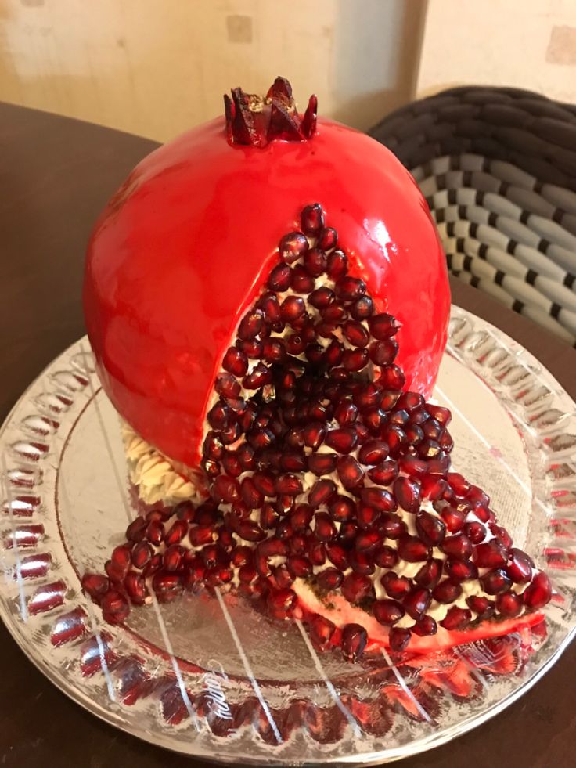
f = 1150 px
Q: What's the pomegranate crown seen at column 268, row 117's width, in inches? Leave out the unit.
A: 1.4
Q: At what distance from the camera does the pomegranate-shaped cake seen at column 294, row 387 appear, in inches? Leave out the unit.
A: 18.5
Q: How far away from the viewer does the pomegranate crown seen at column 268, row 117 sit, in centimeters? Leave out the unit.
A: 45.2
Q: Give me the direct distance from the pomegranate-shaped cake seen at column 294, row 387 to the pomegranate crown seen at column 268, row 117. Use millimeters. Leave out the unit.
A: 108
